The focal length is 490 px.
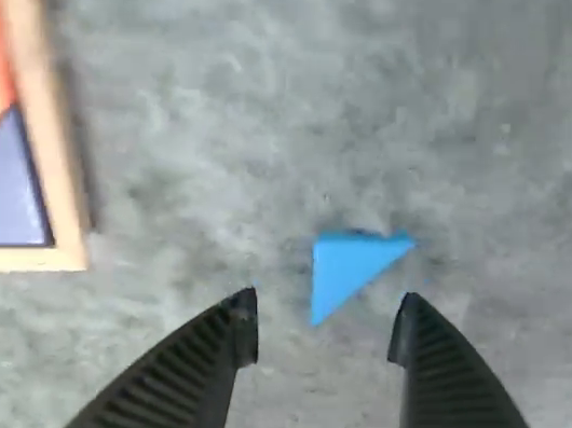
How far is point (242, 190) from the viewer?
17.3 cm

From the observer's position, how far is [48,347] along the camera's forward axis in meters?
0.204

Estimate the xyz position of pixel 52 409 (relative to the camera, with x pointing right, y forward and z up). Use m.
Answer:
(-0.104, 0.217, -0.087)

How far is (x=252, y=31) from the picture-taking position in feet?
0.501

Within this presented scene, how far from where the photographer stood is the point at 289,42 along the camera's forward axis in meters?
0.153

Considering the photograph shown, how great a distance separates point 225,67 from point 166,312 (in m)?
0.098

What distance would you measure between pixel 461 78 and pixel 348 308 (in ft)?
0.303

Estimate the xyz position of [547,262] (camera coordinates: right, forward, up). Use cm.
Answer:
(9.6, 17.7, -1.8)

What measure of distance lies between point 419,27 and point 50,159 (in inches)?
4.95

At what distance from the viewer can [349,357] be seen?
19.8 centimetres

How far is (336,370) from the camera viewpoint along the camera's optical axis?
20.0 centimetres

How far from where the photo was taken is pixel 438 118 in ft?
0.521

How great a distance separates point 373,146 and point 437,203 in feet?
0.101

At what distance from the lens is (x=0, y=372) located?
0.691ft

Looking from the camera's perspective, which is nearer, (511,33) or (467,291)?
(511,33)

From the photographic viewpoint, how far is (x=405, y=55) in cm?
15.3

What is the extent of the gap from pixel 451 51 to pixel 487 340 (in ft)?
0.367

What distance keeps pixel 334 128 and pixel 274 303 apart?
0.236 feet

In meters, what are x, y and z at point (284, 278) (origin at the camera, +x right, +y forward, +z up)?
(-0.001, 0.185, -0.025)
